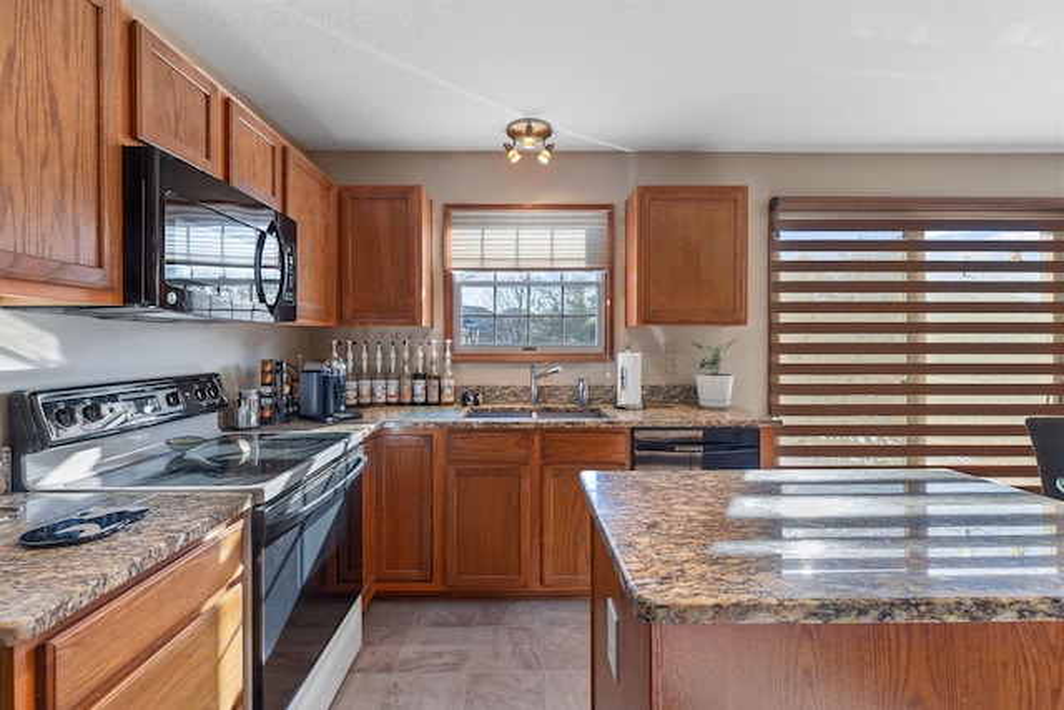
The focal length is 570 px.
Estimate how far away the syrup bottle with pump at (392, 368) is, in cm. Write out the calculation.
Opposite edges: (392, 340), (392, 404)
Real size ≈ 36.4 cm
Apparent size = 404 - 340 = 64 px
Depth = focal length · real size / apparent size = 570 · 36.4 / 64 = 324.2 cm
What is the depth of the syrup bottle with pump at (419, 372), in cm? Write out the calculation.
Opposite edges: (418, 340), (419, 404)
Real size ≈ 36.8 cm
Apparent size = √((419 - 418)² + (404 - 340)²) = 64 px
Depth = focal length · real size / apparent size = 570 · 36.8 / 64 = 327.8 cm
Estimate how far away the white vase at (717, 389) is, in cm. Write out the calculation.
Opposite edges: (695, 391), (733, 391)
Real size ≈ 21.0 cm
Apparent size = 733 - 695 = 38 px
Depth = focal length · real size / apparent size = 570 · 21.0 / 38 = 315.0 cm
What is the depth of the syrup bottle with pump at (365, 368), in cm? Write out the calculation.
Opposite edges: (365, 340), (365, 405)
Real size ≈ 36.5 cm
Apparent size = 405 - 340 = 65 px
Depth = focal length · real size / apparent size = 570 · 36.5 / 65 = 320.1 cm
